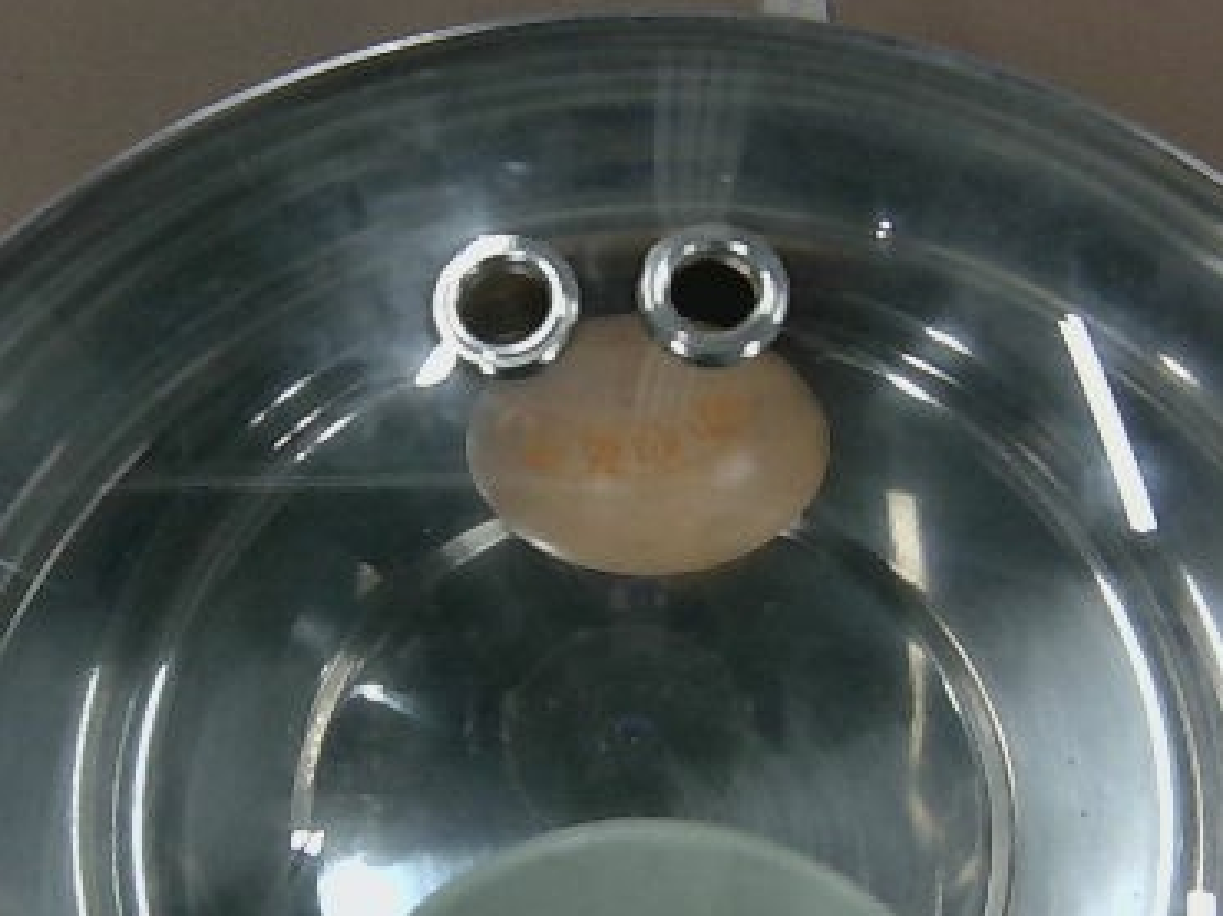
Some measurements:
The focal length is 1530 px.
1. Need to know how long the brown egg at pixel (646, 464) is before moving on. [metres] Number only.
0.058
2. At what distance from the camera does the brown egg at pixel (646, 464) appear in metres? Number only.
0.246
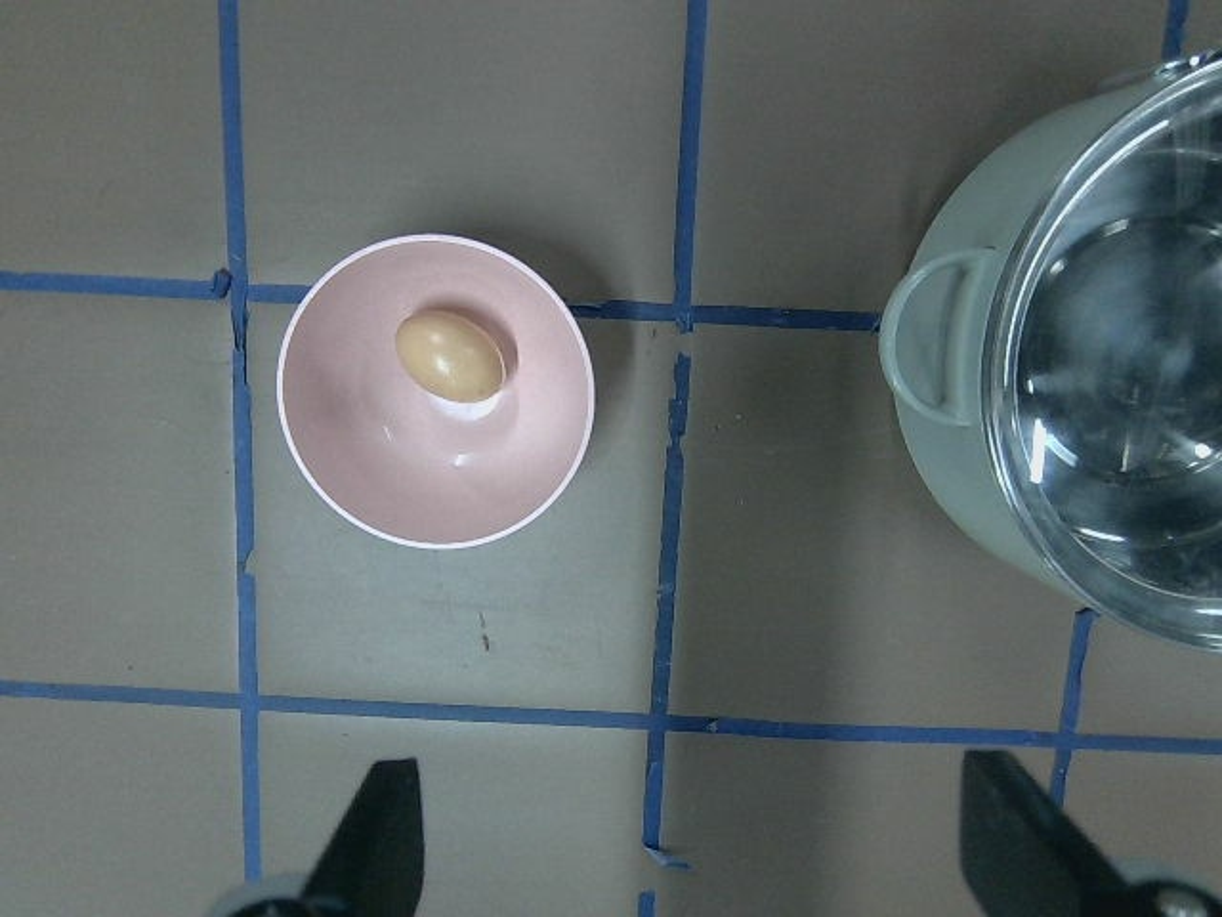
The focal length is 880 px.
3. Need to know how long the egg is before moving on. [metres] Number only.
0.060
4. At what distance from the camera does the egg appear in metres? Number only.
0.444
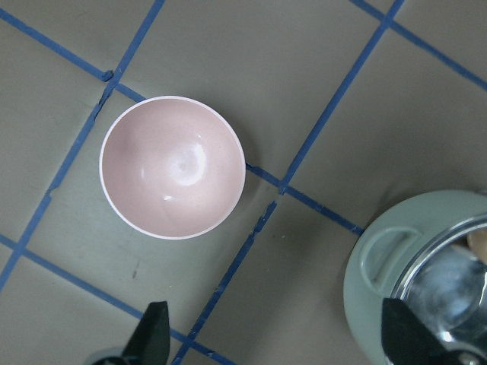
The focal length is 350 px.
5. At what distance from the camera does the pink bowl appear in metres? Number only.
0.445
